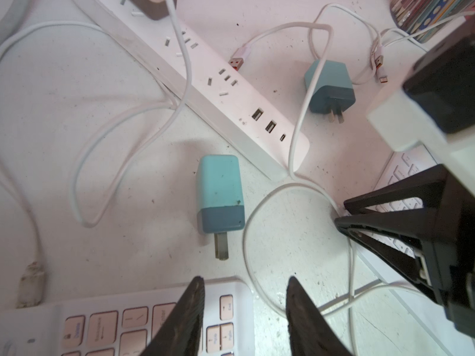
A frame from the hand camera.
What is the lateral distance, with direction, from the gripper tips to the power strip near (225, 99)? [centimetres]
1.4 cm left
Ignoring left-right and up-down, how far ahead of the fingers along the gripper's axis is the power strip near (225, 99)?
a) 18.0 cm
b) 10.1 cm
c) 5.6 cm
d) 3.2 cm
b)
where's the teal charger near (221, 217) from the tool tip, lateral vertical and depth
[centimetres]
1.3 cm left, then 1.4 cm up, then 3.2 cm forward
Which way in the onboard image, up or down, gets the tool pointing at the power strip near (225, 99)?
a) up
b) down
a)
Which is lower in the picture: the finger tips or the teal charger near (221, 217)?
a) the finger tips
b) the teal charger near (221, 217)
a)
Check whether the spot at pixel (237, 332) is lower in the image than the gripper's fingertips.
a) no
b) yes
b)
